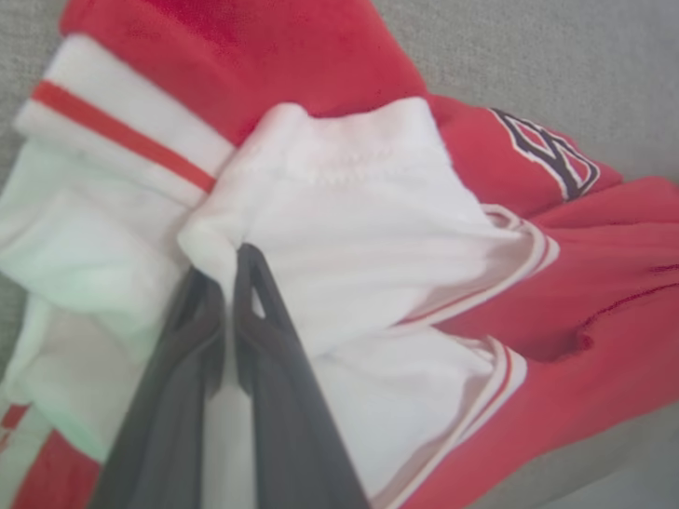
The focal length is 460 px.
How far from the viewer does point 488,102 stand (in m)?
0.203

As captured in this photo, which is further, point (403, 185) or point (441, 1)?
point (441, 1)

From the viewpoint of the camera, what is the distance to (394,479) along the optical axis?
0.142 metres

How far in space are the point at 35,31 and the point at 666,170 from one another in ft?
1.129

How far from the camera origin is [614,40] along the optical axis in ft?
0.955

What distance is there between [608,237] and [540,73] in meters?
0.081

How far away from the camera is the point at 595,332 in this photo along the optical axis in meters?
0.228

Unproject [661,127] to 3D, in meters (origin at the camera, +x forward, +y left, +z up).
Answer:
(0.318, -0.197, 0.080)

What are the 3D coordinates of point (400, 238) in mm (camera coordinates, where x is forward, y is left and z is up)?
(131, -16, 5)

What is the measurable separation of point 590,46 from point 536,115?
80 millimetres

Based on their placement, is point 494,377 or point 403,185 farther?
point 494,377

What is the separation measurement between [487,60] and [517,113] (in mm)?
27

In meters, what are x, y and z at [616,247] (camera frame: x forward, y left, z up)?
(0.224, -0.117, 0.004)

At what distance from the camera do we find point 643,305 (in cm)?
25.5

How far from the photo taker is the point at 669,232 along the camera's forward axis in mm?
253

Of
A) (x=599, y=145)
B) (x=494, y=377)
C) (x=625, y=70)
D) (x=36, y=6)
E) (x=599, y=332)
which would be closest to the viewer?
(x=36, y=6)

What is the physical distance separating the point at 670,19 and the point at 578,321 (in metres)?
0.285

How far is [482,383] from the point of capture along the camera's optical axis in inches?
6.16

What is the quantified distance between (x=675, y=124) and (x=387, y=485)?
0.320m

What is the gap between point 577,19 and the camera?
26.5 centimetres

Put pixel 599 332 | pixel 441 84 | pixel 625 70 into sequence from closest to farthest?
pixel 441 84, pixel 599 332, pixel 625 70

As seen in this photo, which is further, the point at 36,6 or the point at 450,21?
the point at 450,21

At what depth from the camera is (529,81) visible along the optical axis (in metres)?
0.225
